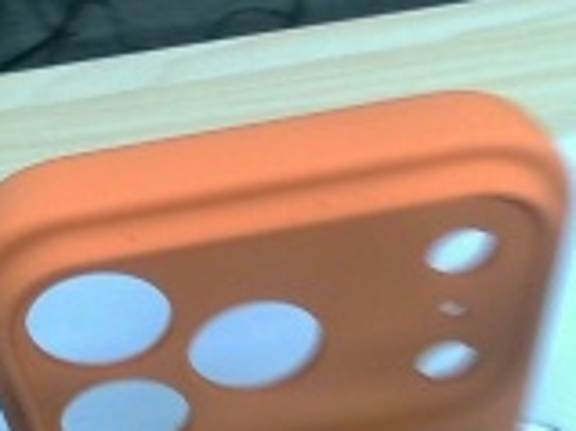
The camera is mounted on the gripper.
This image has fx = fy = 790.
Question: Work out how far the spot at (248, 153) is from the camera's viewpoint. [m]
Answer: 0.088 m

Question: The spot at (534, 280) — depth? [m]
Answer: 0.105 m

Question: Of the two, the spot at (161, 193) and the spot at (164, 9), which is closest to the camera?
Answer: the spot at (161, 193)

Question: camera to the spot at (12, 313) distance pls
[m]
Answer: 0.086 m

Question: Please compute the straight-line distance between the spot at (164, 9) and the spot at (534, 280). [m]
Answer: 1.341 m

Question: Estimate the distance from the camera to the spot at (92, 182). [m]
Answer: 0.085 m

